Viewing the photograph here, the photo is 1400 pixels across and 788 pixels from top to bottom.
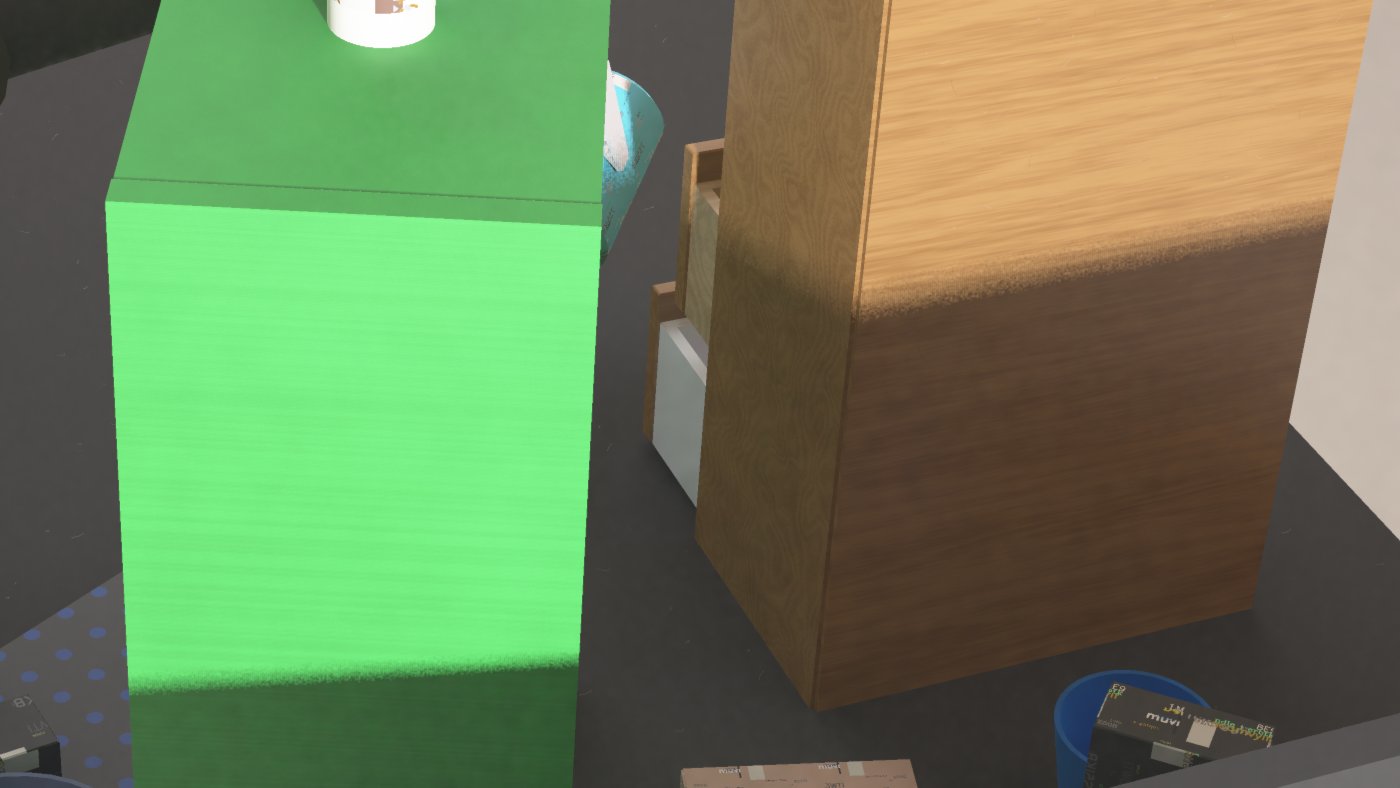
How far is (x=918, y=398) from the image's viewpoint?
6.050 feet

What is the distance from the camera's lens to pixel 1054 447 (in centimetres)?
190.8

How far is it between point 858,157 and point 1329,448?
6.395 feet

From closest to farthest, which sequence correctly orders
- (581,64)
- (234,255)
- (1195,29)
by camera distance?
1. (234,255)
2. (581,64)
3. (1195,29)

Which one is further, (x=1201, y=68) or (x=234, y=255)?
(x=1201, y=68)

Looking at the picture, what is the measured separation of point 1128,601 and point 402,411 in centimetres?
83.1

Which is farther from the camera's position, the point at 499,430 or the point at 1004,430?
the point at 1004,430

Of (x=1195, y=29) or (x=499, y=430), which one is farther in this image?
(x=1195, y=29)

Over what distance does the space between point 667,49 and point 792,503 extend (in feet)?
2.402

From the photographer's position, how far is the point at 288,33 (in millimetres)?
1325

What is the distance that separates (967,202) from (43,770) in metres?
0.588

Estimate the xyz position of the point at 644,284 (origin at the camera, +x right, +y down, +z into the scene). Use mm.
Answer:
(-38, -75, 2306)

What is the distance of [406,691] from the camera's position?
1.351m

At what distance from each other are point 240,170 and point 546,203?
11.4cm

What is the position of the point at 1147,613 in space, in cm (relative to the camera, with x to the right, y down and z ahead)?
(26.8, 13.1, 202.0)

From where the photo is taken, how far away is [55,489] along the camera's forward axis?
6.824 ft

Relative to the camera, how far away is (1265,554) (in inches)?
82.71

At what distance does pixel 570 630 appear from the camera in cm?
133.3

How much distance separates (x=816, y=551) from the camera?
74.82 inches

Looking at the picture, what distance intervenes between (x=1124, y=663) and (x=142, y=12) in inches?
27.05

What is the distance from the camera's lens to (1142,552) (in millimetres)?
1988

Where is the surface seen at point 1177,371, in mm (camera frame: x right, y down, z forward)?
(271, -13, 1914)

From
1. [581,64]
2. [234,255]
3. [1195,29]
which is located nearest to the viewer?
[234,255]
